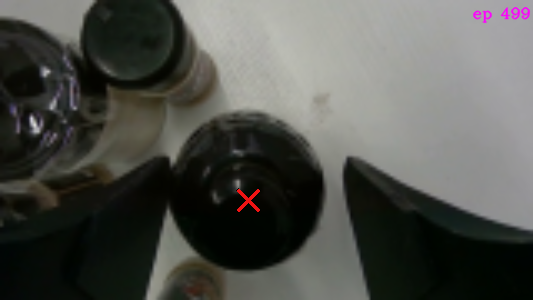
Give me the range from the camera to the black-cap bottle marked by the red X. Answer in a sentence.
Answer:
Measured from the camera, the black-cap bottle marked by the red X is 9.4 cm away.
